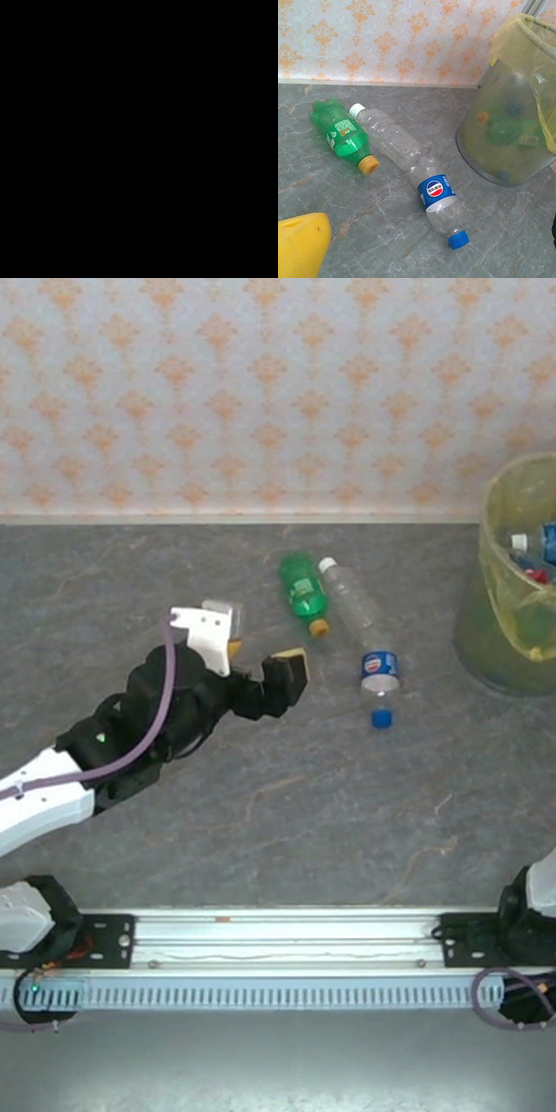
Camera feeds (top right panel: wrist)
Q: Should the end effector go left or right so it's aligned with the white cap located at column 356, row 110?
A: left
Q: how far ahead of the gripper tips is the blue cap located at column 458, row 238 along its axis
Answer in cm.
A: 17.4 centimeters
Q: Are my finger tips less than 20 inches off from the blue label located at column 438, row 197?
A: yep
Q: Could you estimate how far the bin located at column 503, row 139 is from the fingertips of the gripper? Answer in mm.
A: 368 millimeters
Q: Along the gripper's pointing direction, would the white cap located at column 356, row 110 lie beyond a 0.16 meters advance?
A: yep
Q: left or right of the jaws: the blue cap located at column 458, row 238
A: right
